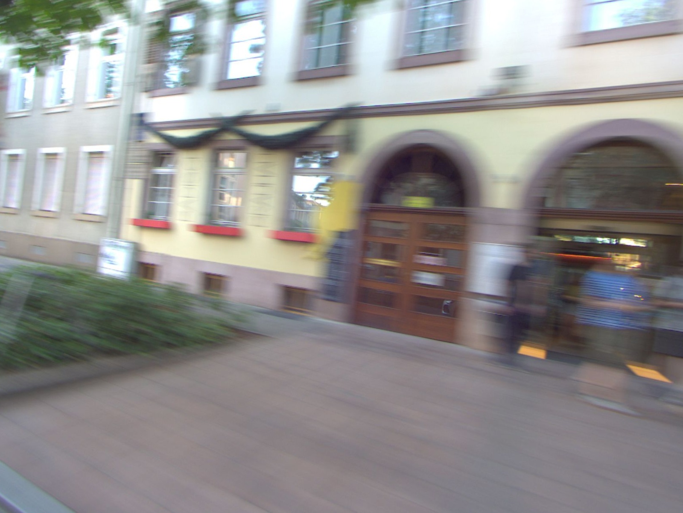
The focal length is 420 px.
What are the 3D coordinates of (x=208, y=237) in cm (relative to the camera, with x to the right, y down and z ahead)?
(-338, -47, 1063)

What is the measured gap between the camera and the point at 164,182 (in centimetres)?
1175

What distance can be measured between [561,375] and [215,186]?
8.61 metres

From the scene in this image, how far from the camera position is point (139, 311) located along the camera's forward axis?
17.6ft

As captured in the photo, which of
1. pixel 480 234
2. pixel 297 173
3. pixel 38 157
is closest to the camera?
pixel 480 234

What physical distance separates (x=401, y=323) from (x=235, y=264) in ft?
14.1

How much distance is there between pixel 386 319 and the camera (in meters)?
8.61

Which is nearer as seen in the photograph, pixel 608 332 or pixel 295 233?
pixel 608 332

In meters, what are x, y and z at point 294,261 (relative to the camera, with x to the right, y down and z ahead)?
(-1.06, 0.11, 9.41)

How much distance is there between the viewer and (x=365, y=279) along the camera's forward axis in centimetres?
884

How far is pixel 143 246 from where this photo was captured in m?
11.7

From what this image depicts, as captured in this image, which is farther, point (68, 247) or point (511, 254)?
point (68, 247)

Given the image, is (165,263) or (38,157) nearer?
(165,263)

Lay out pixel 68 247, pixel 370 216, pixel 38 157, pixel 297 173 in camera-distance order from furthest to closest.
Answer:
pixel 38 157 → pixel 68 247 → pixel 297 173 → pixel 370 216

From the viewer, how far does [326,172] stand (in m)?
9.35

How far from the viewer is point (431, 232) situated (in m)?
10.8

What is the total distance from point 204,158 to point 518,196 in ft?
24.9

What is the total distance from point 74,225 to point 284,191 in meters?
8.09

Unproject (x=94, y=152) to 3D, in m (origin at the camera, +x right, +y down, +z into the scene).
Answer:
(-7.77, -3.13, 13.01)

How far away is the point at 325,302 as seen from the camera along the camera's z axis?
8.96m

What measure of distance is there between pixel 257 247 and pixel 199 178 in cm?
264

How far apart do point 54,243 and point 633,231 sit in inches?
627

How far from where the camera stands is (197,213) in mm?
10872
